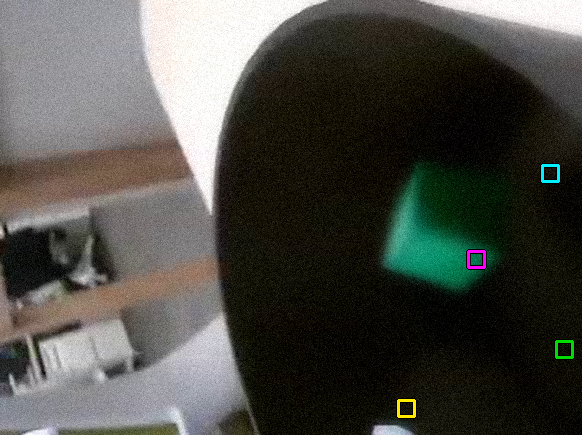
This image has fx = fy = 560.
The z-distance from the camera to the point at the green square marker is 18.0cm.
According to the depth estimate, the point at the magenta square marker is 17.7cm from the camera.
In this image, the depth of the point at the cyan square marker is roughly 17.3cm.
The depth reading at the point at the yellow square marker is 19.8cm.
